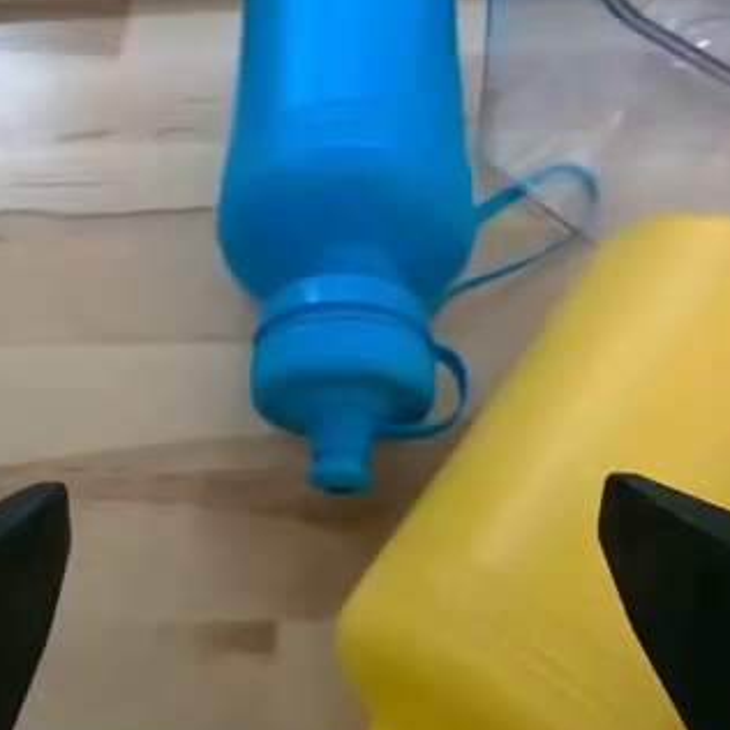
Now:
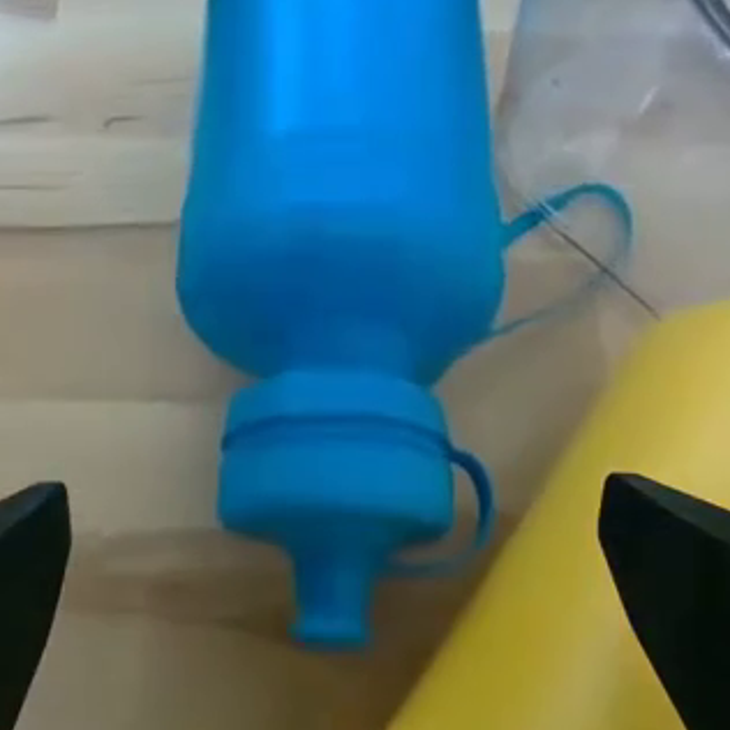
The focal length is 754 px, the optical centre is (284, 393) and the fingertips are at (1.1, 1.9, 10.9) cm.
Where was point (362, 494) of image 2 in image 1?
[360, 361]
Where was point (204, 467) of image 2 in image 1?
[241, 390]
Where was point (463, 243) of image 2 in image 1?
[440, 186]
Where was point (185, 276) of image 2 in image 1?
[224, 221]
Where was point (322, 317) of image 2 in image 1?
[329, 240]
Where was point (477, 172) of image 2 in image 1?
[450, 134]
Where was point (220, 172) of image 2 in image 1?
[252, 139]
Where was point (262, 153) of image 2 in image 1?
[284, 121]
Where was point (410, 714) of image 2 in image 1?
[400, 532]
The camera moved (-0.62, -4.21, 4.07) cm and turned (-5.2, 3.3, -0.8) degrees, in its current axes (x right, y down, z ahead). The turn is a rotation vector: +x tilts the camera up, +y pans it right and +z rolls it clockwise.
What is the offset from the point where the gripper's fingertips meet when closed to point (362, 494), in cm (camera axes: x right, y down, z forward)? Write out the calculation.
Same point in image 1: (360, 361)
Lens distortion: small
Without the rotation = (360, 361) rotated by (5.2, -3.3, 0.8) degrees = (318, 293)
Parallax in y = 293 - 494 = -201 px
Pixels from centre = 293 - 393 = -100 px
Depth = (focal length * move down - pixels from centre * move ahead) / parallax = (754 * (-4.21) - (-100) * 4.07) / (-201) = (-3174.34 - (-407)) / (-201) = -2767.34 / (-201) = 13.8 cm
Right of the camera = (x - centre x) * depth / focal length = (362 - 284) * 13.8 / 754 = 1.4 cm
Down from the camera = (y - centre y) * depth / focal length = (494 - 393) * 13.8 / 754 = 1.8 cm
Offset = (right, down, depth) - fingertips = (1.4, 1.8, 13.8) - (1.1, 1.9, 10.9) = (0.3, -0.1, 2.9) cm
Between the fingers? no
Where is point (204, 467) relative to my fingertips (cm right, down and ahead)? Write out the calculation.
Same point in image 1: (241, 390)
Lens distortion: small
Without the rotation = (241, 390) rotated by (5.2, -3.3, 0.8) degrees = (197, 320)
Parallax in y = 320 - 467 = -147 px
Pixels from centre = 320 - 393 = -73 px
Depth = (focal length * move down - pixels from centre * move ahead) / parallax = (754 * (-4.21) - (-73) * 4.07) / (-147) = (-3174.34 - (-297.11)) / (-147) = -2877.23 / (-147) = 19.6 cm
Right of the camera = (x - centre x) * depth / focal length = (204 - 284) * 19.6 / 754 = -2.1 cm
Down from the camera = (y - centre y) * depth / focal length = (467 - 393) * 19.6 / 754 = 1.9 cm
Offset = (right, down, depth) - fingertips = (-2.1, 1.9, 19.6) - (1.1, 1.9, 10.9) = (-3.2, 0.0, 8.7) cm
Between the fingers? no
